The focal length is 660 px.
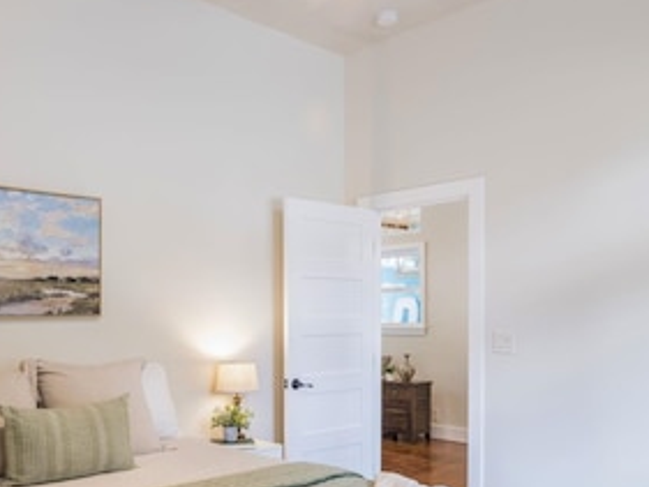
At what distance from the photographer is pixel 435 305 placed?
7110mm

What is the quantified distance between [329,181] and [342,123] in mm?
423

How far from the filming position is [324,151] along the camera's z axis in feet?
14.9

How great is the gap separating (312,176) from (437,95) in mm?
924

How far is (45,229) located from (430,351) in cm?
485

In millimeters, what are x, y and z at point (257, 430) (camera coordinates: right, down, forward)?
(-419, 1164, 3941)

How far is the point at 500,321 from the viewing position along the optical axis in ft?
12.3

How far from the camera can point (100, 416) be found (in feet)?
8.13

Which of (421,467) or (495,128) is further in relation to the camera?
(421,467)

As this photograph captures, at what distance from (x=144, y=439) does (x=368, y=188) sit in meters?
2.36

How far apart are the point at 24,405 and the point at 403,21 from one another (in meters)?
3.07

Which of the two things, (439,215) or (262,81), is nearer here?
(262,81)

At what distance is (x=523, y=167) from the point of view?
12.3ft

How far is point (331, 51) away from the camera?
4647 millimetres

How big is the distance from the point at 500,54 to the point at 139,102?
6.57 feet

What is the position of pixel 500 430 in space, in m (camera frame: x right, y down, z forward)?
(0.98, 1.06, 3.66)

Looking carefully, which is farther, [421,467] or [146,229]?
[421,467]

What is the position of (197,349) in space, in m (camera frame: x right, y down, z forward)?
(-0.73, 0.62, 3.69)

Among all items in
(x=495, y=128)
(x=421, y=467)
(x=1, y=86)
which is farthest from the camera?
(x=421, y=467)

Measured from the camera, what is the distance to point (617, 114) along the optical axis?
135 inches

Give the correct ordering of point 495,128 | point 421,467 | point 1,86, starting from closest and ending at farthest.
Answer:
point 1,86 < point 495,128 < point 421,467

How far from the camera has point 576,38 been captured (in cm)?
362

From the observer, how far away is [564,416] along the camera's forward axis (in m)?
3.44
